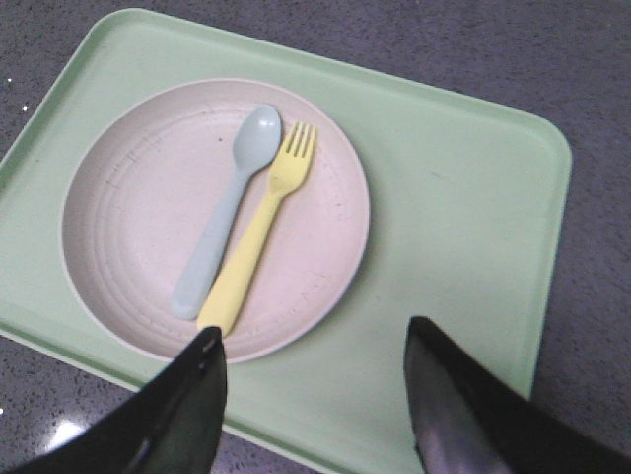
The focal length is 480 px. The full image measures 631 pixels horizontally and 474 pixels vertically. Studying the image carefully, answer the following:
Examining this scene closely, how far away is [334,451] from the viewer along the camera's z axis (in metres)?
0.278

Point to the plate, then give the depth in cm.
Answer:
(149, 227), 33.0 cm

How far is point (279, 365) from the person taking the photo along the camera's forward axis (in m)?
0.297

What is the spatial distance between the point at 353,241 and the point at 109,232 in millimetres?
162

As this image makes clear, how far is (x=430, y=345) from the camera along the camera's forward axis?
98 mm

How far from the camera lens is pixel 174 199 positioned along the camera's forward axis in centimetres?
33.7

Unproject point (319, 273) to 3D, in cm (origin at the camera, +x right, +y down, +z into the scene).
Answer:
(0.5, 3.1, 31.3)

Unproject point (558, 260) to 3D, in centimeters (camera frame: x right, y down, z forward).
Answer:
(16.1, 2.3, 32.1)

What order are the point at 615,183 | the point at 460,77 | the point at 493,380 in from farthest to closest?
the point at 460,77, the point at 615,183, the point at 493,380

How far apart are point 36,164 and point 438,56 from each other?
0.313 metres

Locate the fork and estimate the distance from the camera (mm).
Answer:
(258, 230), 322 mm

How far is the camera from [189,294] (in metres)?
0.304

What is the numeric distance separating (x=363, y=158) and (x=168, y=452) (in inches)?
11.63

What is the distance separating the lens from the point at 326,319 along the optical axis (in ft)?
1.011

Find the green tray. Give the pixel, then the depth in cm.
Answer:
(454, 227), 32.9 cm

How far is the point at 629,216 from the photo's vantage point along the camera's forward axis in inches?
13.02

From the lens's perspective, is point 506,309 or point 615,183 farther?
point 615,183

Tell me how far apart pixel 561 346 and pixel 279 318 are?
0.174 m

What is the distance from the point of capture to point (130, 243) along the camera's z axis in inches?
12.81

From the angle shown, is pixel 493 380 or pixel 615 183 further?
pixel 615 183
